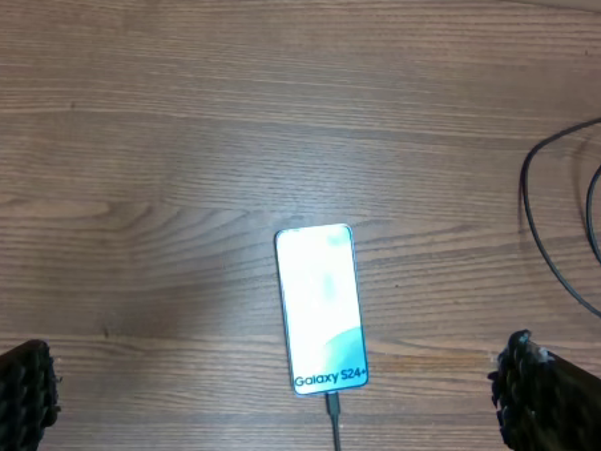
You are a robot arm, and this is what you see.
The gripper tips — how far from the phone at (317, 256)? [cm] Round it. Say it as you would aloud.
thirty-three centimetres
